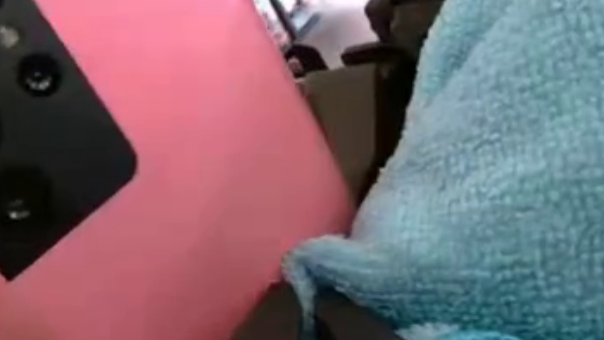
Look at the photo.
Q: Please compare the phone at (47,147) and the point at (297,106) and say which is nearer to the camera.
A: the phone at (47,147)
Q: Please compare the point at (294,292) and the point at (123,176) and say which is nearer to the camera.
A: the point at (123,176)
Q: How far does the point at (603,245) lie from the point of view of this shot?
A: approx. 3.2in
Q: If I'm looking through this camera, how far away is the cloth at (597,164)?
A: approx. 3.3in
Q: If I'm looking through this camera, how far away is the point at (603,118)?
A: approx. 3.3in
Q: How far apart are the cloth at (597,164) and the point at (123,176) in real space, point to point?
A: approx. 2.7in
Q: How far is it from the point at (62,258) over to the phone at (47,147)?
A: approx. 0.6in
